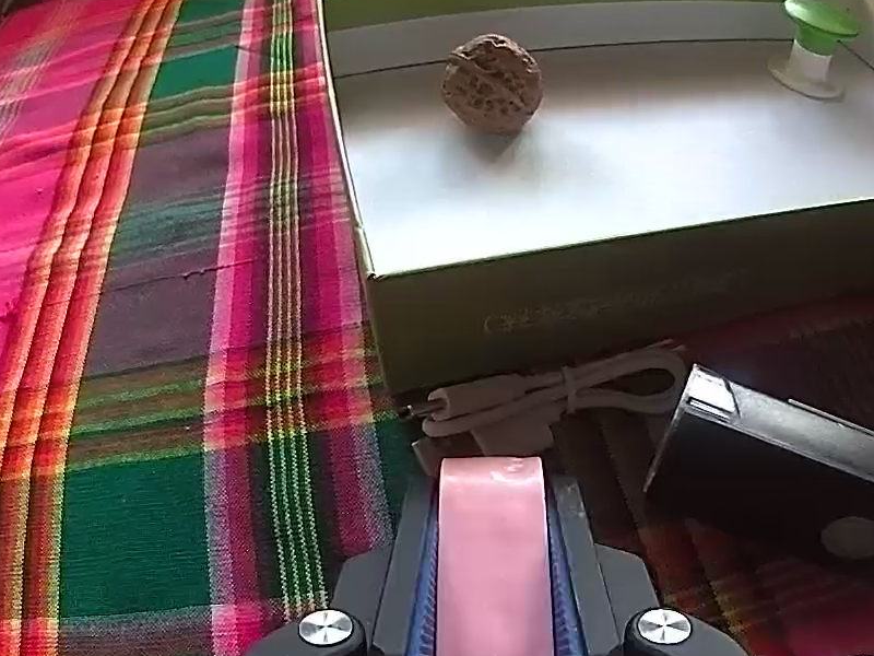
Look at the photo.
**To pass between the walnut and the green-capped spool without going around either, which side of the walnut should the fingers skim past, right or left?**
right

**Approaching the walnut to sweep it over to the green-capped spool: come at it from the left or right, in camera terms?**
left

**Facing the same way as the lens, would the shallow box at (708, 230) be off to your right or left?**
right

